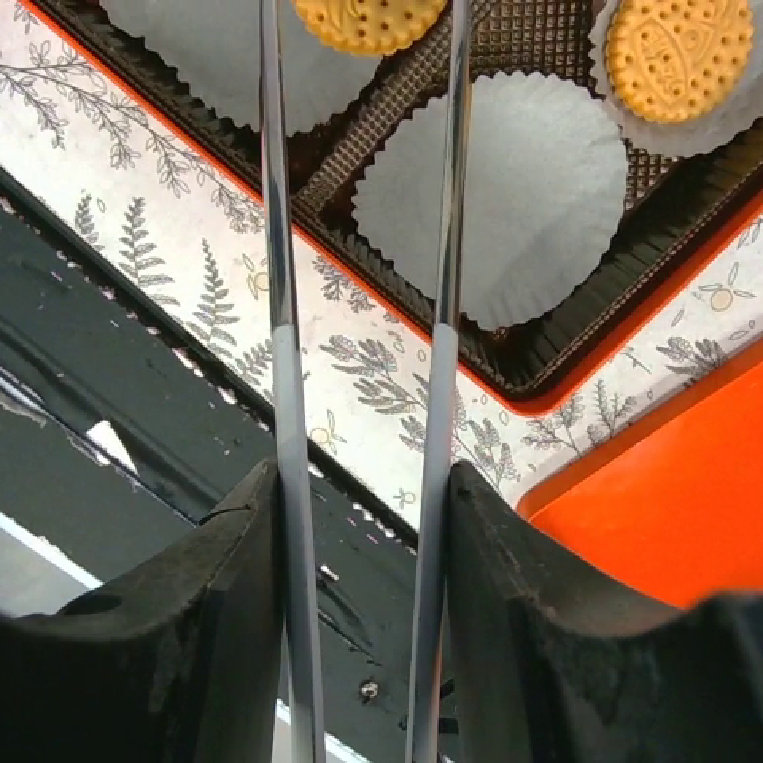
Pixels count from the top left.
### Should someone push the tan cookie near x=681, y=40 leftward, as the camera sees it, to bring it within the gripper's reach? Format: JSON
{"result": "yes"}

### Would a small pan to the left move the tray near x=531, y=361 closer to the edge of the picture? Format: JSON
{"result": "yes"}

